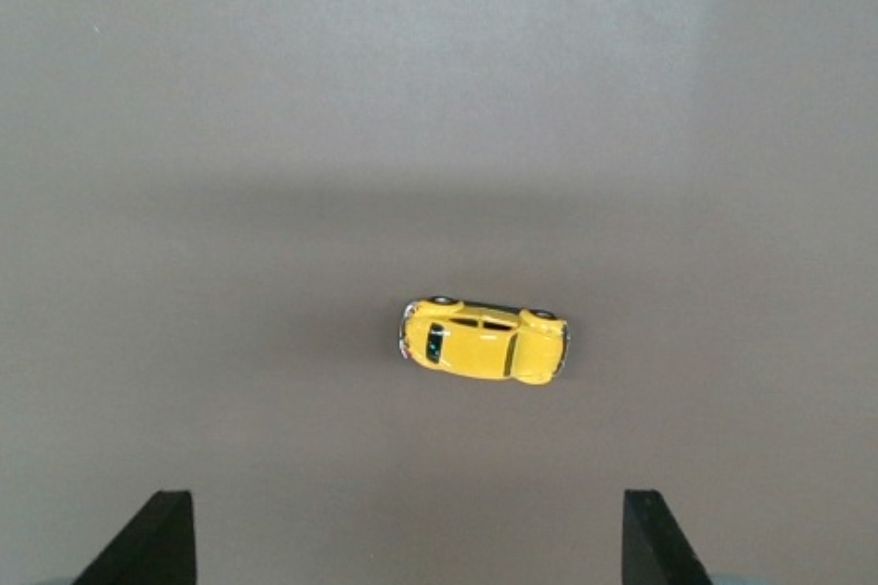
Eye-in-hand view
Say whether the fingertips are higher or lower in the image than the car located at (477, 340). Lower
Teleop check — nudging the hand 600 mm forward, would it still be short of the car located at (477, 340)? Nope
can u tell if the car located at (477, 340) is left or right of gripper Right
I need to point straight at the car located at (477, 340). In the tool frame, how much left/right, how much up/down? Right: 23 mm, then down: 33 mm
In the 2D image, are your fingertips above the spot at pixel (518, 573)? Yep
